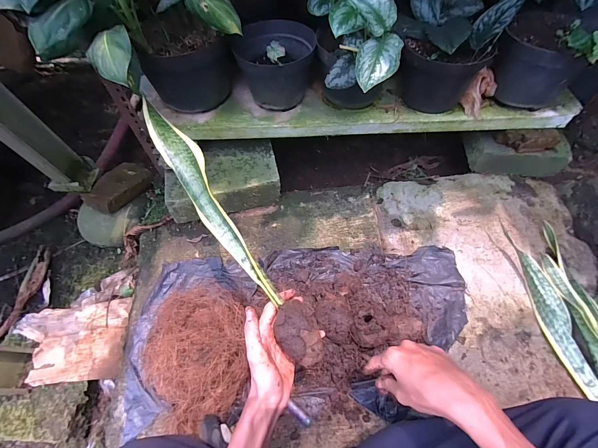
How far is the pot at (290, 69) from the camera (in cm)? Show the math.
Opposite edges: (273, 19), (273, 110)
True span ~ 19.5 cm
Apparent span = 110 - 19 = 91 px
Focal length ~ 300 px
Distance from the camera = focal length * true span / apparent span = 300 * 19.5 / 91 = 64.3 cm
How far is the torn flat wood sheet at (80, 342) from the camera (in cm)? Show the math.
Opposite edges: (14, 330), (129, 314)
True span ~ 23.1 cm
Apparent span = sqrt((129 - 14)**2 + (330 - 314)**2) = 116 px
Distance from the camera = focal length * true span / apparent span = 300 * 23.1 / 116 = 59.7 cm
